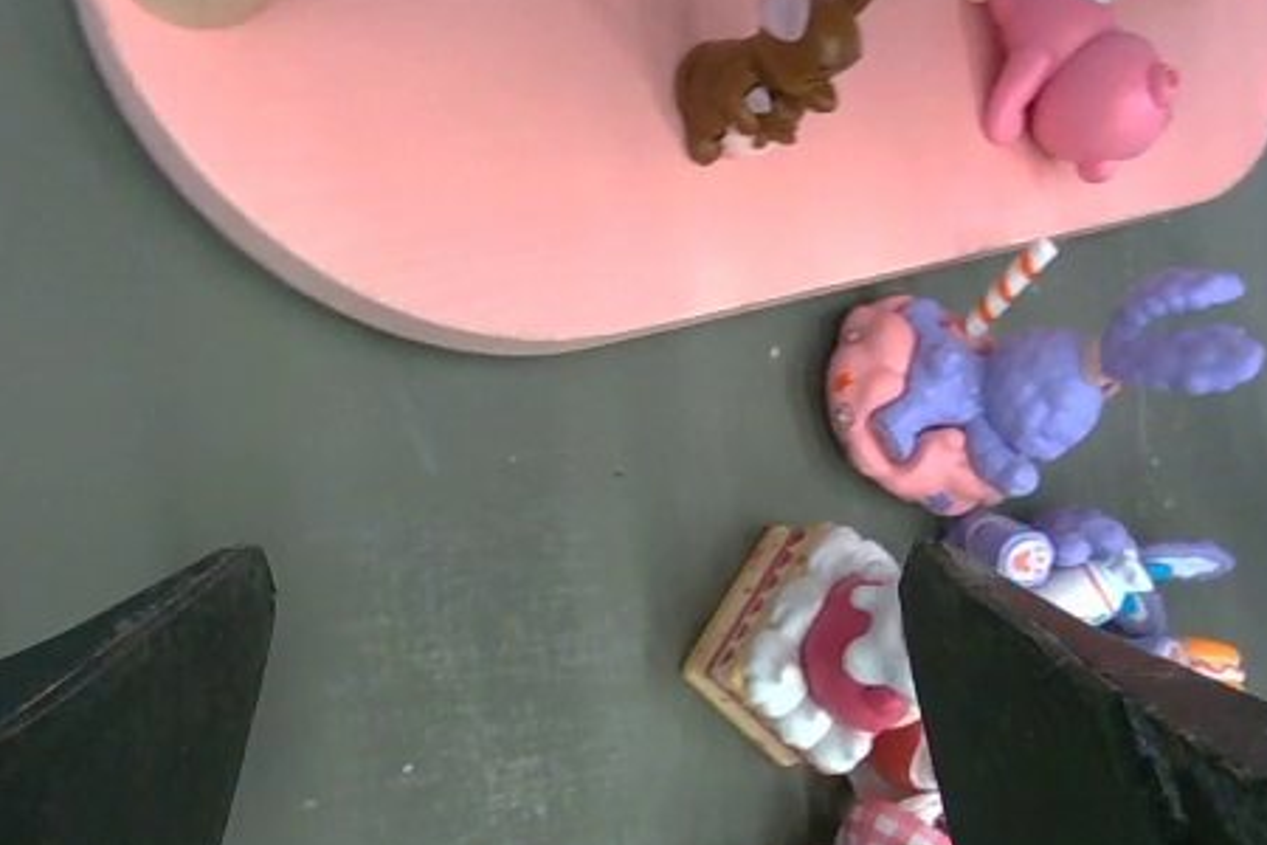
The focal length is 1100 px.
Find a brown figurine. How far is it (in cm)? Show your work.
Pixel: (778, 63)
Edge pixels: (761, 27), (831, 111)
Apparent span = sqrt((831 - 761)^2 + (111 - 27)^2) = 109 px
Physical span ≈ 2.3 cm
Depth = focal length * physical span / apparent span = 1100 * 2.3 / 109 = 23.2 cm
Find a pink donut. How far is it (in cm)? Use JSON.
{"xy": [871, 370], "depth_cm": 28.1}
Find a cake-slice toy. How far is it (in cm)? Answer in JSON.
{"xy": [815, 649], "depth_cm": 23.7}
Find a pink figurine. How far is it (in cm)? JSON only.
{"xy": [1076, 63], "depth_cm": 28.8}
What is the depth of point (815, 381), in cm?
29.7
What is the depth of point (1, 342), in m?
0.21
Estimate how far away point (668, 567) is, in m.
0.27
